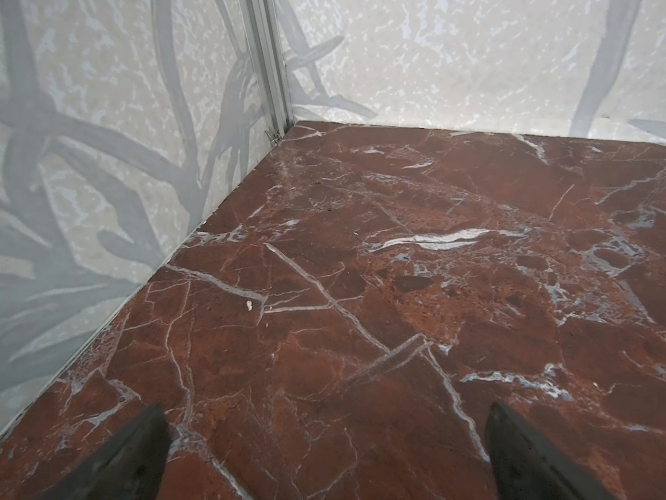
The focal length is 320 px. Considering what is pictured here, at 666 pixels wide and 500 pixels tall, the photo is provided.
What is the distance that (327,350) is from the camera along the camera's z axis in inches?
8.31

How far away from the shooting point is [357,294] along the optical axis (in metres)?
0.239

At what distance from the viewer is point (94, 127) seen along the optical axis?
0.886 feet

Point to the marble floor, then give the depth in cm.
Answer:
[416,301], 22.9 cm

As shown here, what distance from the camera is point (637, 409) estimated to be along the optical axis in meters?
0.171

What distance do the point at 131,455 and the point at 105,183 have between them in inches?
11.08

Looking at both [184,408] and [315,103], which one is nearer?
[184,408]

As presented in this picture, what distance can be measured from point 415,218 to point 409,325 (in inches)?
4.16

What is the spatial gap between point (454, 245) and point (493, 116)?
23.1 cm

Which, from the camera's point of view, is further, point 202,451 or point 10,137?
point 10,137

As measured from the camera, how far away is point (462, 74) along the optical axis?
386 millimetres

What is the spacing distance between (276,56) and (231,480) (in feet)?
1.471

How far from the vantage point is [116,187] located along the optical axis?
297 millimetres

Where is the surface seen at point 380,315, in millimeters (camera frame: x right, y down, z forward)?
(32, 42, 225)

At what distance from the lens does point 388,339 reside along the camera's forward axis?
0.694 ft

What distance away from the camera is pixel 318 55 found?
429 millimetres

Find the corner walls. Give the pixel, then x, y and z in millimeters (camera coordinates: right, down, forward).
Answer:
[515, 27], at (195, -223, 341)

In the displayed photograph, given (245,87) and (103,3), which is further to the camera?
(245,87)

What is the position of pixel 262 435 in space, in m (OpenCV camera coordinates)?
(-0.039, 0.095, 0.180)
